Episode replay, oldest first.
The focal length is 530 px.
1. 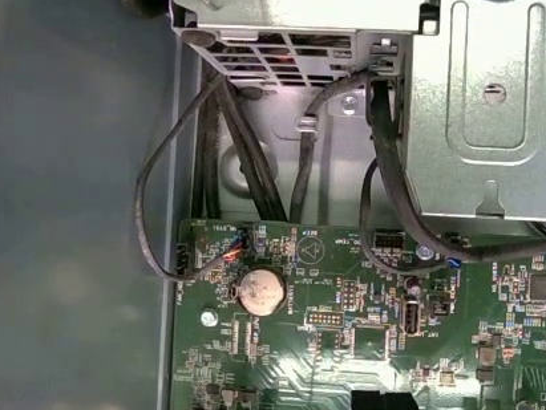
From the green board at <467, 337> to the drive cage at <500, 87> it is 124 mm.
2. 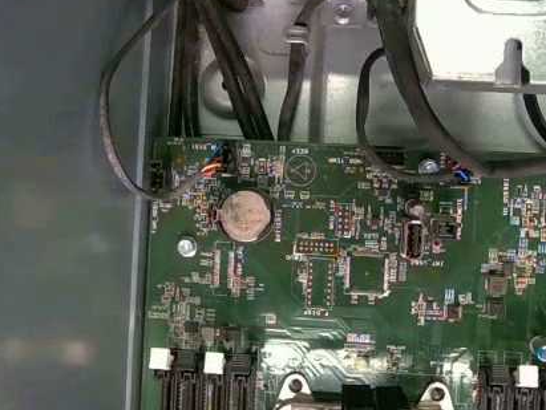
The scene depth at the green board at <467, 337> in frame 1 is 224 mm.
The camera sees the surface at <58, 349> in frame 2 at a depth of 165 mm.
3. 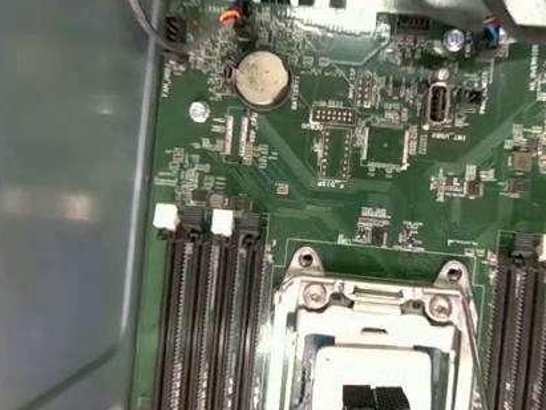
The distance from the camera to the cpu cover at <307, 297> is 194 mm.
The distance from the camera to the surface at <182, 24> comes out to 202 mm.
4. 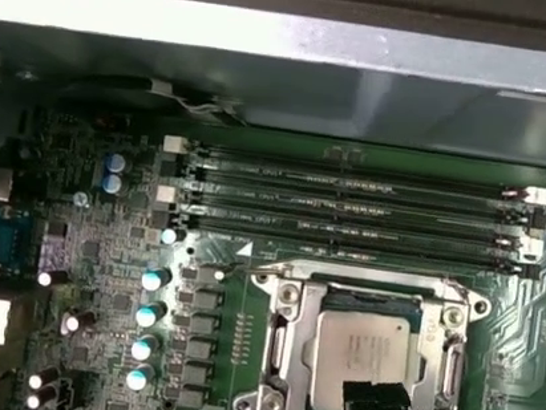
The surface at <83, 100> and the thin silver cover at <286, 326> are 124 mm apart.
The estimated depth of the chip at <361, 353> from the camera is 215 mm.
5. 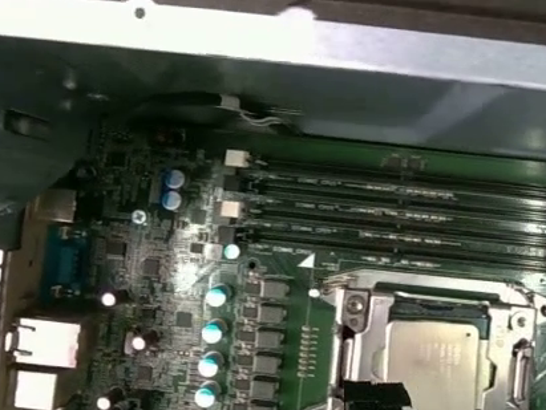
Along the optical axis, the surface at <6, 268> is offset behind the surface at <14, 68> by 60 mm.
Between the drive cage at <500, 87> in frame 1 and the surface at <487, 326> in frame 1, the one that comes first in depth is the drive cage at <500, 87> in frame 1.
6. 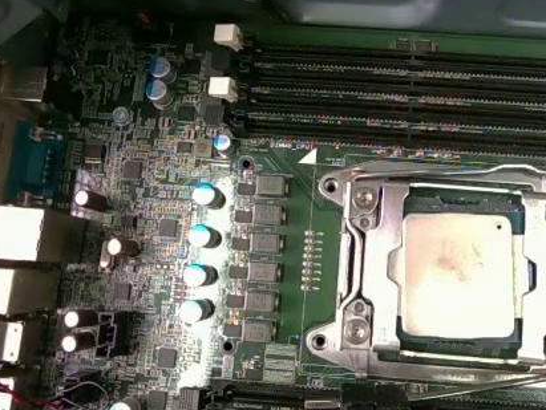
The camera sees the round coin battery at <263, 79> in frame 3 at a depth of 195 mm.
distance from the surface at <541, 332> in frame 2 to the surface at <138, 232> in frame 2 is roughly 162 mm
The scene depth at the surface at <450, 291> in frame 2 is 202 mm.
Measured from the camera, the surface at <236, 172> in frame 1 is 256 mm away.
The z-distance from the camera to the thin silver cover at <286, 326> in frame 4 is 223 mm.
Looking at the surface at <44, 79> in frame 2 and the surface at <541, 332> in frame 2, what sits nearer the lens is the surface at <44, 79> in frame 2.
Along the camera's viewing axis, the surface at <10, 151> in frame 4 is 230 mm out.
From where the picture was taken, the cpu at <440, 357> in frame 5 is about 210 mm away.
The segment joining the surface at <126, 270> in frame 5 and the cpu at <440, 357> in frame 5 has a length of 136 mm.
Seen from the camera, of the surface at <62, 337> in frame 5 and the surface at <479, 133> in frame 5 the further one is the surface at <62, 337> in frame 5.
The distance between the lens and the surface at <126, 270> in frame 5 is 233 mm.
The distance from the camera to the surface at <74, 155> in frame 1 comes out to 161 mm.
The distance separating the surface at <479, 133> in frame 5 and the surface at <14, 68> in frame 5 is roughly 142 mm.
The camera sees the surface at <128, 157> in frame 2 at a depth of 202 mm.
